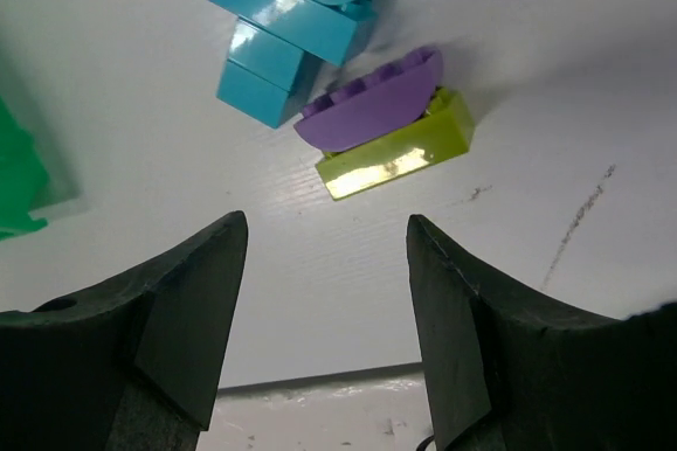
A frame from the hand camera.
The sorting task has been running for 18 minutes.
Q1. Which way must you shift to be aligned with the purple brick at [373, 101]: left or right?
A1. My answer: right.

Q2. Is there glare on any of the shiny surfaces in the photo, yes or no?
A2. Yes

Q3. Advance the TCP 3cm along its approach direction: would it remain short of the purple brick at [373, 101]?
A3. yes

Q4. Please estimate the fingertips' distance from the yellow-green brick at [402, 153].
A4. The fingertips are 5cm from the yellow-green brick at [402, 153].

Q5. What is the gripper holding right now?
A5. Nothing, its fingers are empty

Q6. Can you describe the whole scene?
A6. Several colourful plastic toy bricks sit on a pale, scuffed surface, seen from above. Blue, purple and yellow-green pieces are near the top, and part of a bright green object shows at the left. Two dark gripper fingers reach in from the lower corners.

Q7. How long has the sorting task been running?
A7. 18 minutes

